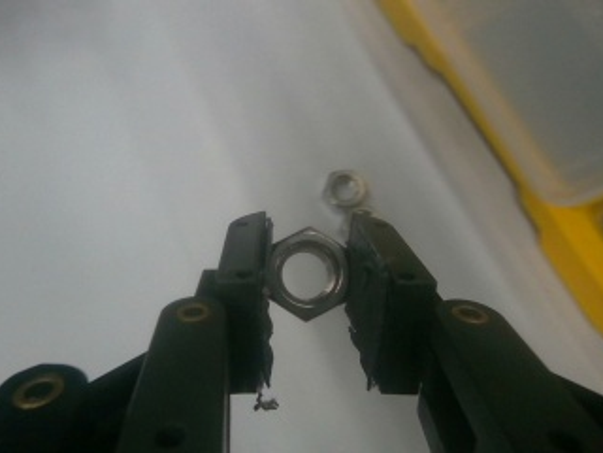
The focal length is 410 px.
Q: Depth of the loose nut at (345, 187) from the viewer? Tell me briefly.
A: Depth: 0.230 m.
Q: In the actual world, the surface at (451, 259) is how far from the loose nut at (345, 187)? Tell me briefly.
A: Roughly 0.068 m.
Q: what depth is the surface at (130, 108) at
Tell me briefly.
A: 0.238 m, roughly.
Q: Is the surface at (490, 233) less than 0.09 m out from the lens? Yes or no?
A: No
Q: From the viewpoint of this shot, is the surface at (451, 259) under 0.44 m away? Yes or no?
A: Yes
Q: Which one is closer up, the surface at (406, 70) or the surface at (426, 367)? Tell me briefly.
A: The surface at (426, 367) sits closer.
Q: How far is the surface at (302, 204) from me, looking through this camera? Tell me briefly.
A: Its depth is about 0.229 m.
